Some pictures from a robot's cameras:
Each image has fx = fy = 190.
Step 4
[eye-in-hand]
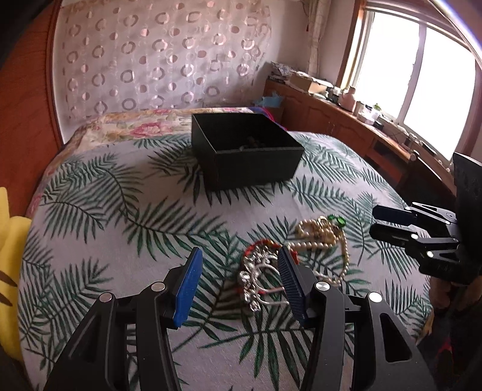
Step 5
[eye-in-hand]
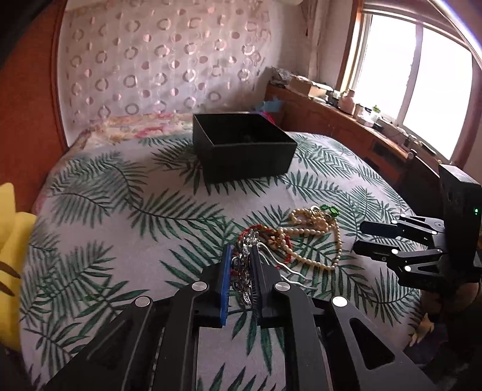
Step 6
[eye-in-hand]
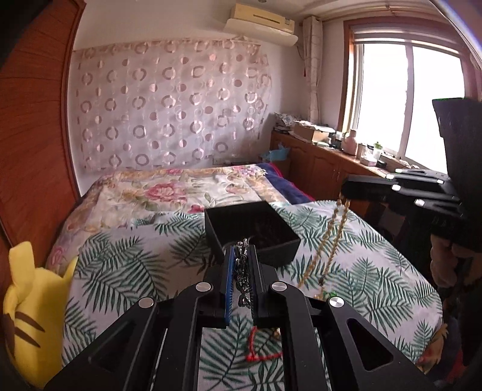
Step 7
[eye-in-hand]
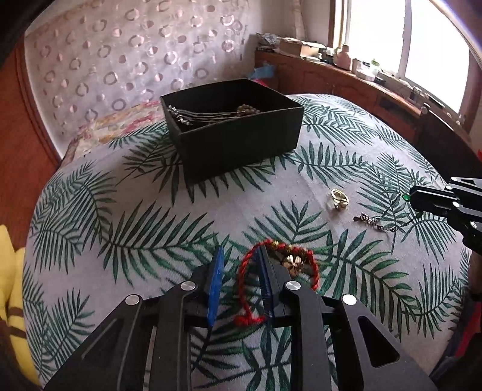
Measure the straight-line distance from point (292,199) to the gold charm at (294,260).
2.3 inches

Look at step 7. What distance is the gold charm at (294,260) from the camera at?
4.8 inches

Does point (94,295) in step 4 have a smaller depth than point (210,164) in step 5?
Yes

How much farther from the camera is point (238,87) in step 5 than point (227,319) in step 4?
67.9 inches

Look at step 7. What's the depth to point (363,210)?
6.0 inches

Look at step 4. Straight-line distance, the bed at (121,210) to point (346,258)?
10.5 inches

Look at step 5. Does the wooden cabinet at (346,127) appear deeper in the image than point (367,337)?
Yes

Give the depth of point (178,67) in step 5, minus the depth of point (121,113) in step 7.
18.0 inches

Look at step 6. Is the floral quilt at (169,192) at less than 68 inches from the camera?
Yes

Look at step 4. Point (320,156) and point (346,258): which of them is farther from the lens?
Point (320,156)

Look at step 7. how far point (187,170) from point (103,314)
5.8 inches

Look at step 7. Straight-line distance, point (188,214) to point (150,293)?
2.9 inches

